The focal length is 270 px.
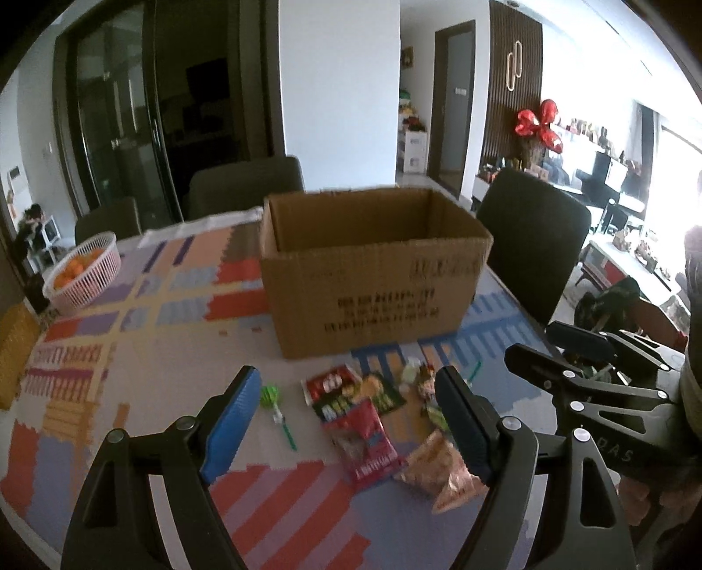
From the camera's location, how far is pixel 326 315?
0.271 metres

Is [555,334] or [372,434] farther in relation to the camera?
[372,434]

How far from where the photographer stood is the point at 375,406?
10.31 inches

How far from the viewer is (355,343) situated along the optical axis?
31.2 centimetres

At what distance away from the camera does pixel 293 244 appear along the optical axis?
0.364 metres

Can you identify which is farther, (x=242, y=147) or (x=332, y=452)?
(x=242, y=147)

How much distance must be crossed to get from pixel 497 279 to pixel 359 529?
433mm

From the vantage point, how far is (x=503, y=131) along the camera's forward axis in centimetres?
185.9

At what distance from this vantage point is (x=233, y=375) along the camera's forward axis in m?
0.298

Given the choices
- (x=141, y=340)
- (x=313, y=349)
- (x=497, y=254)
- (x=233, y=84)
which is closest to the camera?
(x=313, y=349)

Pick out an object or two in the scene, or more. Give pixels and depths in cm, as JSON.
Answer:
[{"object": "patterned table", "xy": [132, 316], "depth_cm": 36.8}, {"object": "open cardboard box", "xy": [373, 268], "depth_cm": 23.9}]

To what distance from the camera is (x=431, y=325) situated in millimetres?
316

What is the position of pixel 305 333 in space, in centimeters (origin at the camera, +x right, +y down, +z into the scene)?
(-4.5, 3.7, 28.3)

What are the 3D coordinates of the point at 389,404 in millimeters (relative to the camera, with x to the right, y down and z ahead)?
(44, 111, 266)

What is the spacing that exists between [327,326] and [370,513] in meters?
0.195

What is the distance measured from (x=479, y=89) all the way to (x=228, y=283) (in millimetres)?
2706

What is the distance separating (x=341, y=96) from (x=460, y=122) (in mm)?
2377

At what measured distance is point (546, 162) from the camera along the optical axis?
6.718 ft
